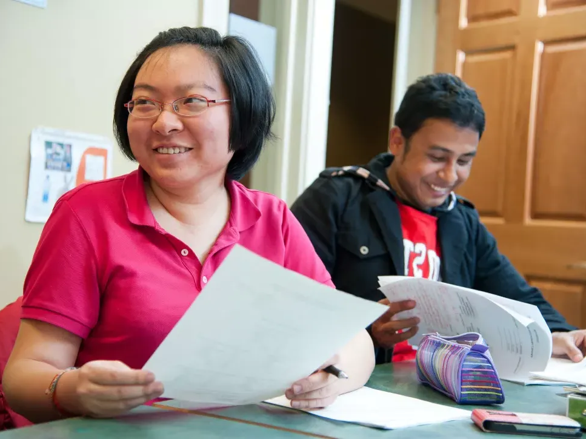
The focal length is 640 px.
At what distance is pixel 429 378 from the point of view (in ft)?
3.49

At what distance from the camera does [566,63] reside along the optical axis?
289 cm

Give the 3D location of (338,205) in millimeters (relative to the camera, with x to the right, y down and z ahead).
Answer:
(123, -38, 1728)

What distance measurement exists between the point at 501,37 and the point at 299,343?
2.76 metres

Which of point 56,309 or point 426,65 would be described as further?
point 426,65

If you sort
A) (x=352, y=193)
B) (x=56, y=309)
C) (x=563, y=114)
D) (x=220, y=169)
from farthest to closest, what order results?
(x=563, y=114)
(x=352, y=193)
(x=220, y=169)
(x=56, y=309)

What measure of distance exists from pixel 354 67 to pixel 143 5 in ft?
11.8

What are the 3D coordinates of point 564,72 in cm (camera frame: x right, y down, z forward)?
(123, -67, 290)

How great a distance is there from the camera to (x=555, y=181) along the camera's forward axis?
9.56 feet

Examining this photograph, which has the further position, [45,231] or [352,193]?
[352,193]

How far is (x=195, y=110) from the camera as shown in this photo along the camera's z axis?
993mm

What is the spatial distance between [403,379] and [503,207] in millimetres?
2099

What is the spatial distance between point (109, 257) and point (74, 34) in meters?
1.17

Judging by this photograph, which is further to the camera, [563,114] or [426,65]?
[426,65]

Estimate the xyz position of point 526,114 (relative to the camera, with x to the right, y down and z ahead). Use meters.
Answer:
(1.09, -0.49, 3.00)

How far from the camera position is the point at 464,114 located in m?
1.65

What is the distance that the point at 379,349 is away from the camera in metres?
1.59

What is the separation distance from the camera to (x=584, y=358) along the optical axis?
138 centimetres

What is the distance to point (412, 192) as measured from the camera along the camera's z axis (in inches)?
69.7

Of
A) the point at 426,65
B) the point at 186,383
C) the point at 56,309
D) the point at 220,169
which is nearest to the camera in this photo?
the point at 186,383

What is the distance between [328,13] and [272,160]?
73cm

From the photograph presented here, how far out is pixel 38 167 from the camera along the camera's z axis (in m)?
1.78

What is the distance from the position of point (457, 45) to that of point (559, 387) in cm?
246
